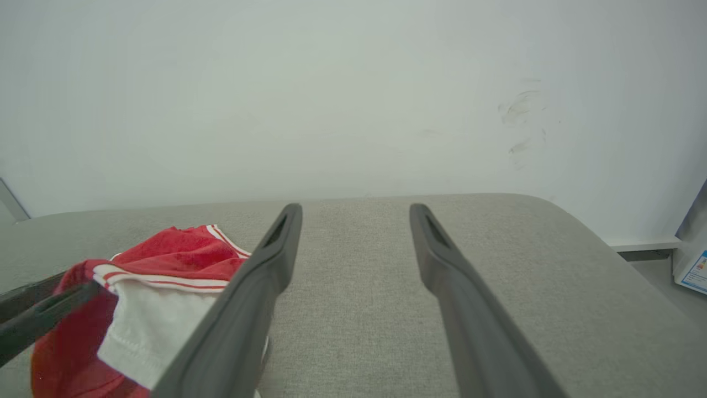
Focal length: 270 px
point-to-point distance the surface at (593, 126)–the surface at (349, 27)	584 mm.
closest between the surface at (569, 62) and the surface at (425, 317)	The surface at (425, 317).
estimated depth of the surface at (537, 141)	611 mm.
the surface at (569, 62) / the surface at (537, 141) distance	168 mm.
spatial distance the surface at (81, 30) to the surface at (425, 317)	853 mm.
